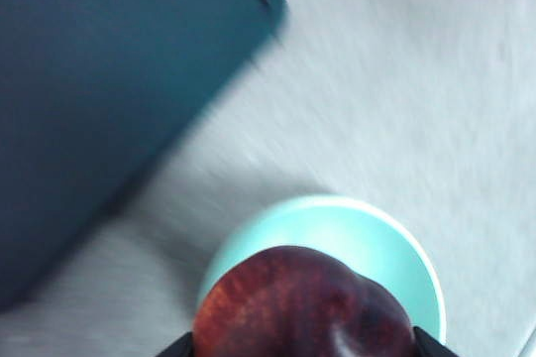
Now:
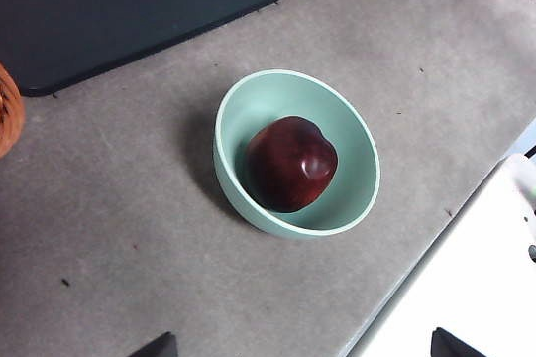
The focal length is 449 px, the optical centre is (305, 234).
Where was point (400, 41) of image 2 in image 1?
[466, 21]
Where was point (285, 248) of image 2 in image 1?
out of view
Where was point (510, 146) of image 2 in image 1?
out of view
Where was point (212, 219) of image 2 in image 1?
out of view
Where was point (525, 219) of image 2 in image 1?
out of view
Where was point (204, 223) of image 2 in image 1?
out of view
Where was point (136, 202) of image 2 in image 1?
out of view
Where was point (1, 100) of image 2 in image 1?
out of view
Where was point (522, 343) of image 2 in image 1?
out of view
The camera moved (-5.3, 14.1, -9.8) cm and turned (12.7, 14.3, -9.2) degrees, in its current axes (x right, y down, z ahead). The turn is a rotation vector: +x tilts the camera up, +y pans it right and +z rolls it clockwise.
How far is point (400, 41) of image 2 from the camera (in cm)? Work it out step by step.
Same point in image 1: (466, 21)
Lens distortion: small
With the camera's turn undone = (466, 21) rotated by (-12.7, -14.3, 9.2) degrees = (361, 157)
Shift in y = 157 − 41 = 116 px
Pixels from centre = 157 − 234 = -77 px
Depth = (focal length × move down − pixels from centre × move ahead) ÷ shift = (449 × 14.1 − (-77) × (-9.8)) ÷ 116 = (6330.9 − 754.6) ÷ 116 = 5576.3 ÷ 116 = 48.1 cm
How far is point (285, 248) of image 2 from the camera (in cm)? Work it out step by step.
Same point in image 1: out of view, so can't triangulate
Depth ≈ 33.2 cm
